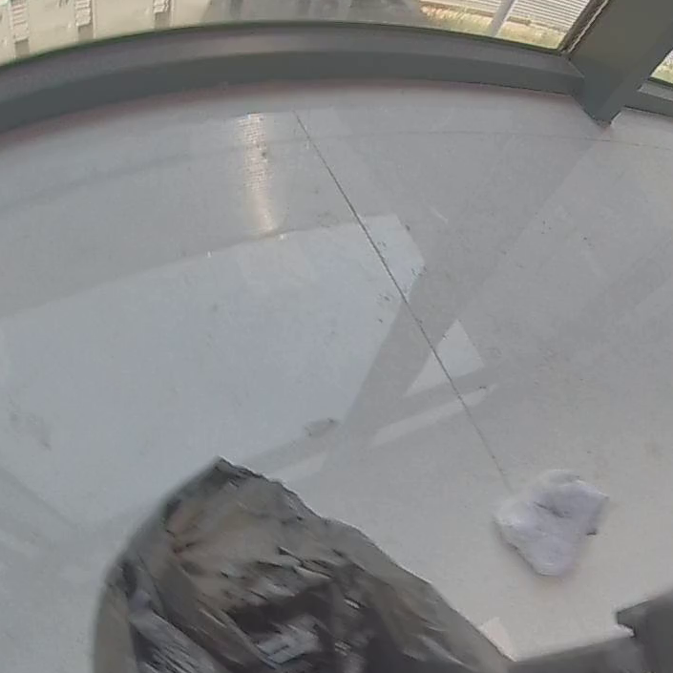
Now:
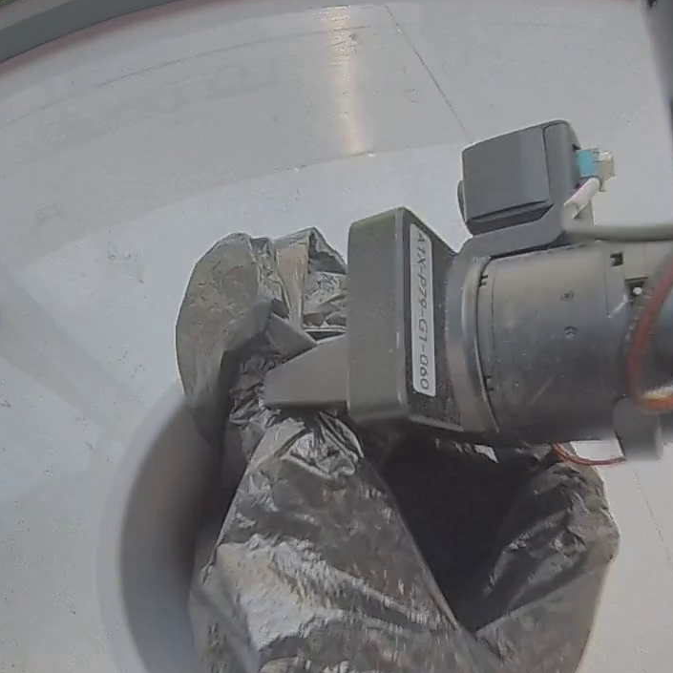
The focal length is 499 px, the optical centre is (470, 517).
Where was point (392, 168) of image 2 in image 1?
[307, 299]
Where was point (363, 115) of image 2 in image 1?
[275, 247]
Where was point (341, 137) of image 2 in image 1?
[253, 273]
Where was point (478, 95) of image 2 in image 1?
[392, 218]
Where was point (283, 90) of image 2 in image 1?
[192, 218]
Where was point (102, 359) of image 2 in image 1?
[15, 536]
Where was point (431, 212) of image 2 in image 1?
[349, 353]
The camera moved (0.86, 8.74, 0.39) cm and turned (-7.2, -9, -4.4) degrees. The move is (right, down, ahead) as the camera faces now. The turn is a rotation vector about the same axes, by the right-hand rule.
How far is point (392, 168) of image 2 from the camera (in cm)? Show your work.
In image 1: (307, 299)
Lens distortion: too large to triangulate
Depth by eye ≈ 47.2 cm
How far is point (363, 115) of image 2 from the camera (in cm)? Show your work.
In image 1: (275, 247)
Lens distortion: too large to triangulate
Depth by eye ≈ 46.5 cm
